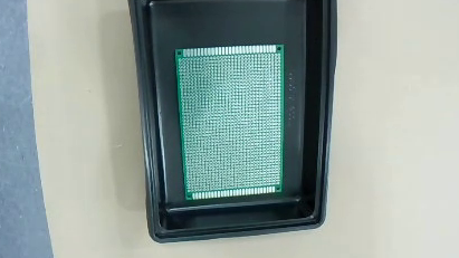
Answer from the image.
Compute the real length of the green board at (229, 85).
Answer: Roughly 11.8 centimeters.
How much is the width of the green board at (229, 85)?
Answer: Roughly 7.9 centimeters.
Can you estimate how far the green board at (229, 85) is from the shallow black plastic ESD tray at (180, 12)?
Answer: Roughly 6.4 centimeters.
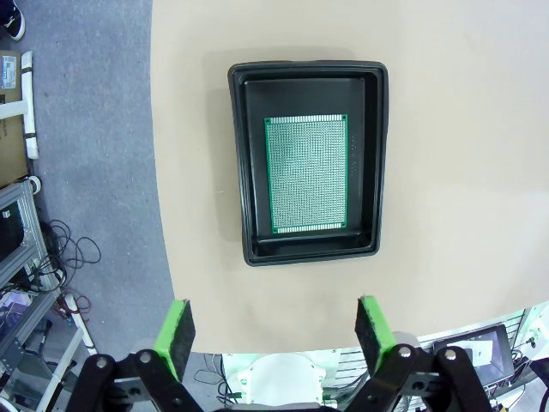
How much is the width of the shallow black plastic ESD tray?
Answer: Roughly 13.4 centimeters.
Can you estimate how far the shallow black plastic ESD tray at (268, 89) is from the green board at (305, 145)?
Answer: Roughly 6.4 centimeters.
